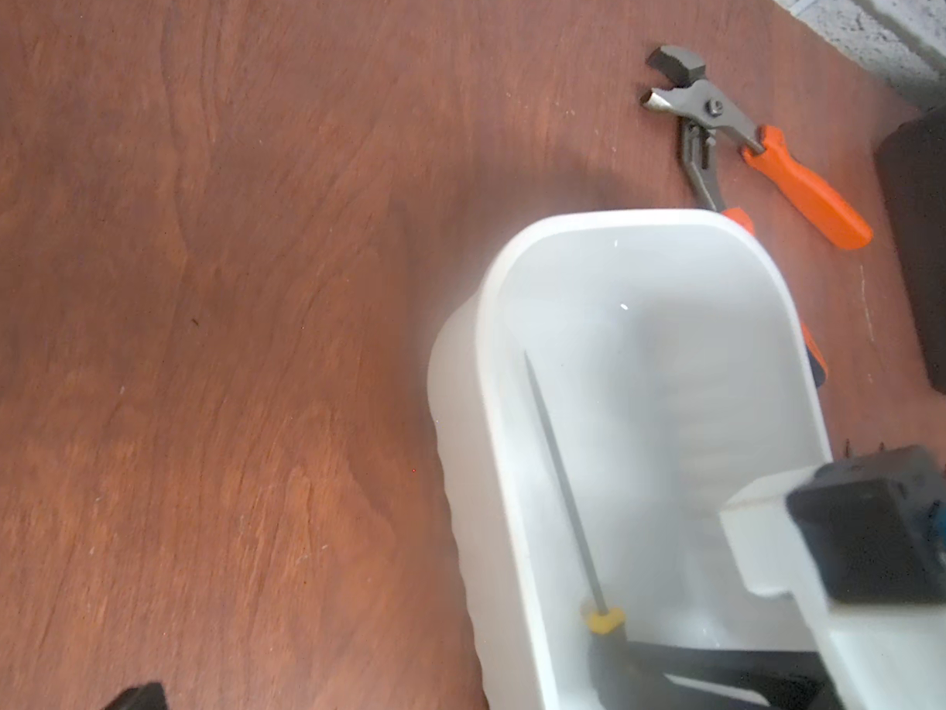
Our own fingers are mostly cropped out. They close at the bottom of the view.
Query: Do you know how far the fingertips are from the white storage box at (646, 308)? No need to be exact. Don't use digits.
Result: two hundred forty-one millimetres
